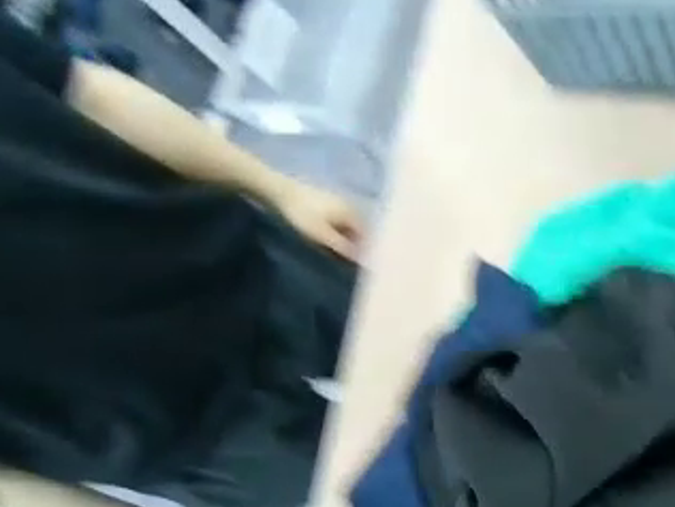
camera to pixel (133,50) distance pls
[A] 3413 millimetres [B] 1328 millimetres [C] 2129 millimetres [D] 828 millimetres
C
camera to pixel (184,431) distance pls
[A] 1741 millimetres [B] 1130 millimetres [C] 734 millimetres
C
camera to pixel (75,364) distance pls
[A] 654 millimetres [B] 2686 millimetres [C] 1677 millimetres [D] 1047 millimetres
A
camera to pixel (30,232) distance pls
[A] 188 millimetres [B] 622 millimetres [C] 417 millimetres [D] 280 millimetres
B
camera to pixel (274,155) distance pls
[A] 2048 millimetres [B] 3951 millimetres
A
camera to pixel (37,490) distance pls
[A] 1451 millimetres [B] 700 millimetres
B
